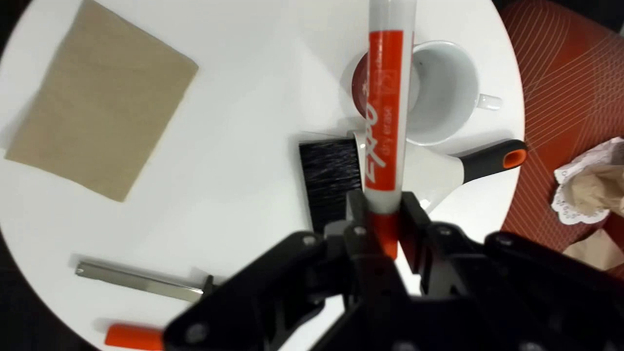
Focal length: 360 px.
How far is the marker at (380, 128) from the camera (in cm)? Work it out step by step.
True span ~ 1.6 cm
Endpoints: (366, 128), (405, 129)
Span in pixels = sqrt((405 - 366)**2 + (129 - 128)**2) = 39 px
Depth = focal length * true span / span in pixels = 360 * 1.6 / 39 = 14.8 cm
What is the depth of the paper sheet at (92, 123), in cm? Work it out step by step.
True span ~ 16.6 cm
Endpoints: (64, 177), (143, 30)
Span in pixels = sqrt((143 - 64)**2 + (177 - 30)**2) = 167 px
Depth = focal length * true span / span in pixels = 360 * 16.6 / 167 = 35.8 cm
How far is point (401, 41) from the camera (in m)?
0.135
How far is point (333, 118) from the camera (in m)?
0.405
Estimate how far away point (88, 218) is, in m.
0.380
